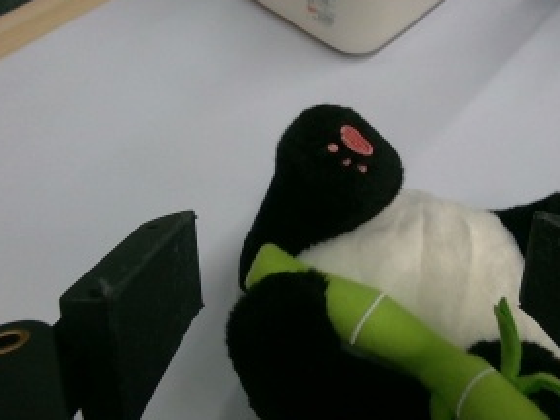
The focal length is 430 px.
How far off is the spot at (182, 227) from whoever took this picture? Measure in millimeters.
90
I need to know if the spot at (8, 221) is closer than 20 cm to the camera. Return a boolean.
false
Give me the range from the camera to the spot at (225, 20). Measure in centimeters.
38
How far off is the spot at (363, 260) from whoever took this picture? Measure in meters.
0.14
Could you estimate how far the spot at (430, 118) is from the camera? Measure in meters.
0.32
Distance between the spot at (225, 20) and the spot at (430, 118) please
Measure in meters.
0.20
